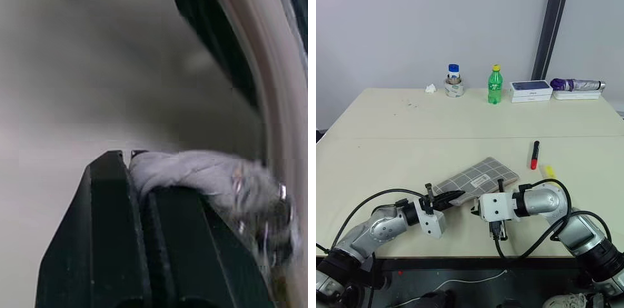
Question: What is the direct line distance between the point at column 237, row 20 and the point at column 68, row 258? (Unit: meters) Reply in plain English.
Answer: The point at column 68, row 258 lies at a distance from the point at column 237, row 20 of about 0.066 meters.

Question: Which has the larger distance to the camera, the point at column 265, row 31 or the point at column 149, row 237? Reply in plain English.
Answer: Seen from the camera, of the point at column 265, row 31 and the point at column 149, row 237 the further one is the point at column 265, row 31.

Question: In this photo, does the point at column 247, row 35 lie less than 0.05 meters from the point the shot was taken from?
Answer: Nope.

